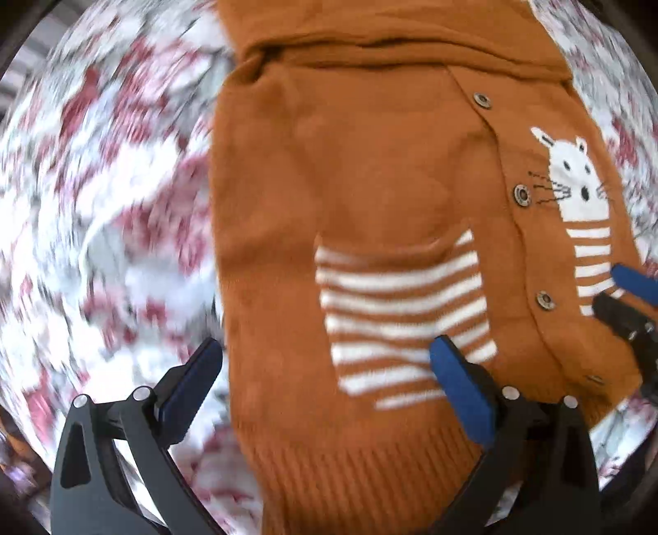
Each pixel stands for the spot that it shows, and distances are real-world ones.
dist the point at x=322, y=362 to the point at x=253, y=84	0.180 m
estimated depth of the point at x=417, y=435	0.105 m
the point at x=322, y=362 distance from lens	0.114 m
